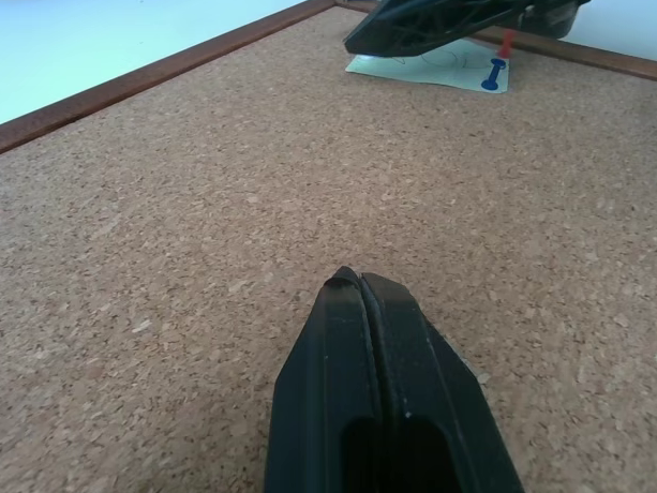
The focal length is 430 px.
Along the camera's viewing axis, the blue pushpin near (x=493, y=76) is 8 inches out.
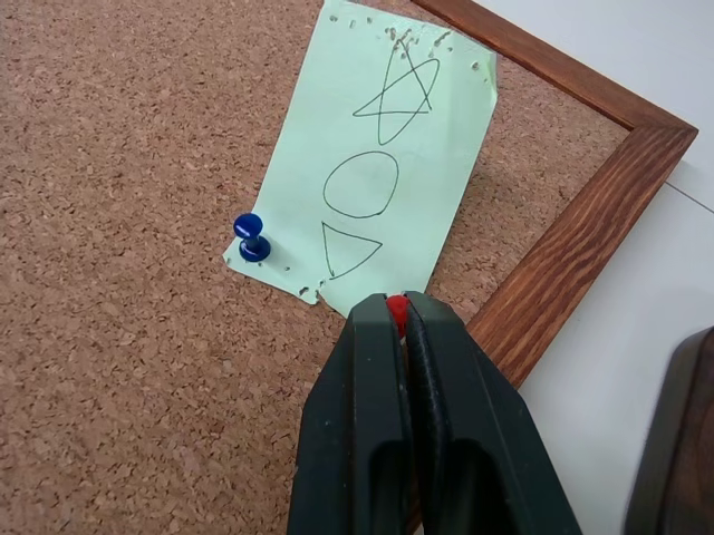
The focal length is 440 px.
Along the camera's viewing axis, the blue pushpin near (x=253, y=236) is 4 inches out.
